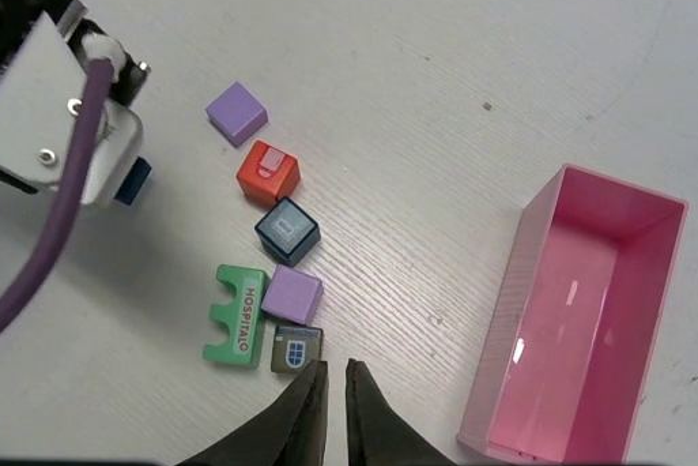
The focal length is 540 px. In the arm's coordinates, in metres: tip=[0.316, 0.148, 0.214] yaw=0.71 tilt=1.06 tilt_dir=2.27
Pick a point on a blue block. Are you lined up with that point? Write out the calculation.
Blue block: pixel (287, 232)
Going straight down, the gripper lands at: (343, 393)
Error right in the image ≈ -0.036 m
Error up in the image ≈ 0.098 m
Image right, in the arm's axes = (cos(yaw), sin(yaw)) = (cos(0.71), sin(0.71)) = (0.758, 0.652)
Image up, in the arm's axes = (-sin(yaw), cos(yaw)) = (-0.652, 0.758)
Move = error right × image right + error up × image up = -0.036 × (0.758, 0.652) + 0.098 × (-0.652, 0.758) = (-0.091, 0.051) m
Target = tip + move = (0.316, 0.148) + (-0.091, 0.051) = (0.225, 0.199) m
Length of the move = √((-0.091)² + 0.051²) = 0.104 m
Lined up (within 0.02 m)? 0.104 ≥ 0.02, so no
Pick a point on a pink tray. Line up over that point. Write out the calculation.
Pink tray: pixel (563, 367)
Going straight down, the gripper lands at: (343, 393)
Error right in the image ≈ 0.145 m
Error up in the image ≈ 0.019 m
Image right, in the arm's axes = (cos(yaw), sin(yaw)) = (cos(0.71), sin(0.71)) = (0.758, 0.652)
Image up, in the arm's axes = (-sin(yaw), cos(yaw)) = (-0.652, 0.758)
Move = error right × image right + error up × image up = 0.145 × (0.758, 0.652) + 0.019 × (-0.652, 0.758) = (0.098, 0.109) m
Target = tip + move = (0.316, 0.148) + (0.098, 0.109) = (0.414, 0.257) m
Length of the move = √(0.098² + 0.109²) = 0.147 m
Lined up before the move (within 0.02 m)? 0.147 ≥ 0.02, so no
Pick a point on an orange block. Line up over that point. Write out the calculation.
Orange block: pixel (267, 176)
Going straight down, the gripper lands at: (343, 393)
Error right in the image ≈ -0.050 m
Error up in the image ≈ 0.134 m
Image right, in the arm's axes = (cos(yaw), sin(yaw)) = (cos(0.71), sin(0.71)) = (0.758, 0.652)
Image up, in the arm's axes = (-sin(yaw), cos(yaw)) = (-0.652, 0.758)
Move = error right × image right + error up × image up = -0.050 × (0.758, 0.652) + 0.134 × (-0.652, 0.758) = (-0.125, 0.069) m
Target = tip + move = (0.316, 0.148) + (-0.125, 0.069) = (0.191, 0.217) m
Length of the move = √((-0.125)² + 0.069²) = 0.143 m
Lined up before the move (within 0.02 m)? 0.143 ≥ 0.02, so no
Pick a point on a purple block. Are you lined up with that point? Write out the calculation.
Purple block: pixel (237, 112)
Going straight down, the gripper lands at: (343, 393)
Error right in the image ≈ -0.074 m
Error up in the image ≈ 0.185 m
Image right, in the arm's axes = (cos(yaw), sin(yaw)) = (cos(0.71), sin(0.71)) = (0.758, 0.652)
Image up, in the arm's axes = (-sin(yaw), cos(yaw)) = (-0.652, 0.758)
Move = error right × image right + error up × image up = -0.074 × (0.758, 0.652) + 0.185 × (-0.652, 0.758) = (-0.177, 0.092) m
Target = tip + move = (0.316, 0.148) + (-0.177, 0.092) = (0.139, 0.240) m
Length of the move = √((-0.177)² + 0.092²) = 0.199 m
Lined up (within 0.02 m)? 0.199 ≥ 0.02, so no
